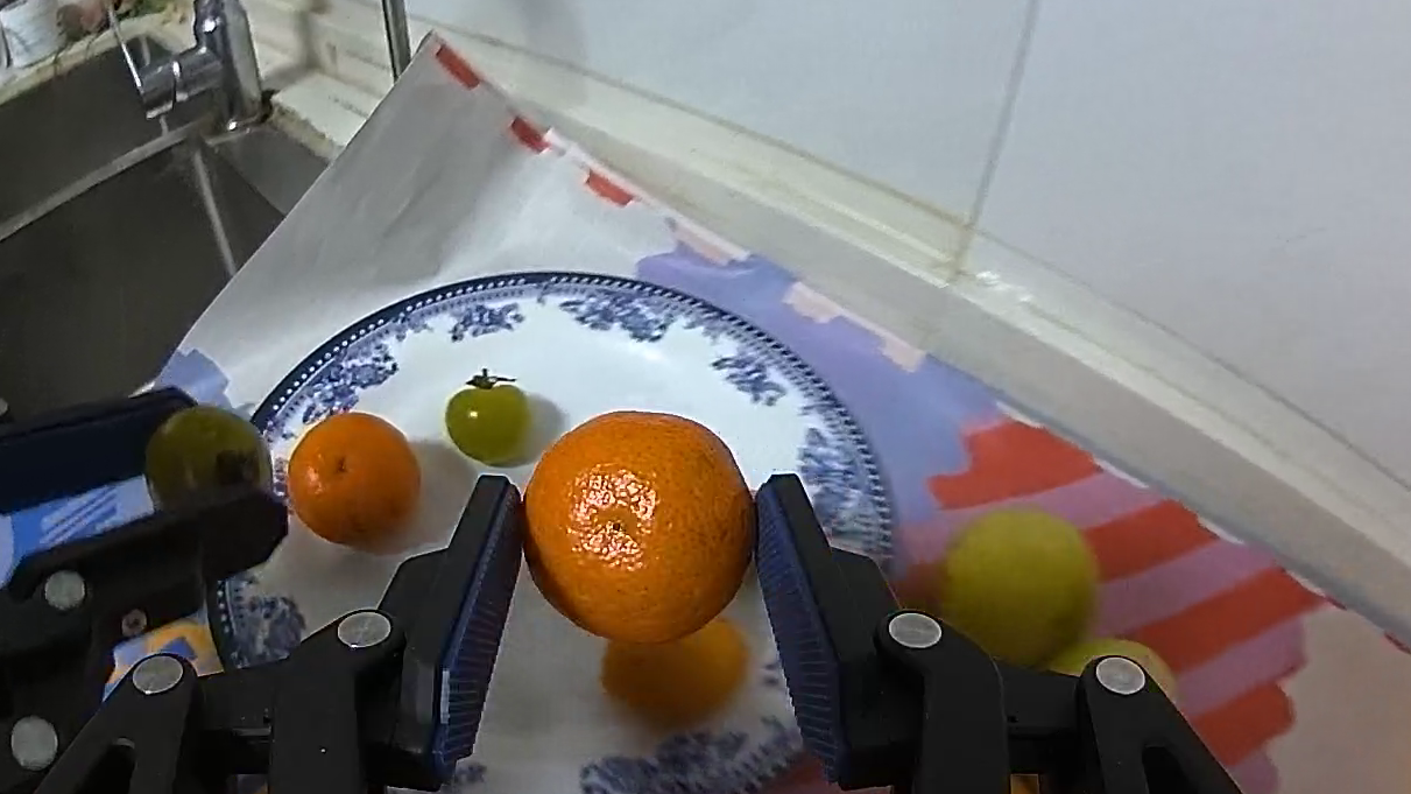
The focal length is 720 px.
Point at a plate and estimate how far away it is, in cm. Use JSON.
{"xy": [842, 430], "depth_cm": 23.9}
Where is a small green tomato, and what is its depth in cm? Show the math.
Position in the image: (487, 424)
Edge pixels: (475, 460), (499, 378)
Size in pixels = √((499 - 475)² + (460 - 378)²) = 85 px
True size ≈ 2.9 cm
Distance from the camera = focal length · true size / size in pixels = 720 · 2.9 / 85 = 24.6 cm
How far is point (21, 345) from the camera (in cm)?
30.7
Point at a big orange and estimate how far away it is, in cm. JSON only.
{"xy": [636, 522], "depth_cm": 10.7}
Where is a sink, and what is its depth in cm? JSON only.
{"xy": [77, 219], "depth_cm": 39.9}
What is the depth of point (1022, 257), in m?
0.240
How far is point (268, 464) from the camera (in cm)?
13.2
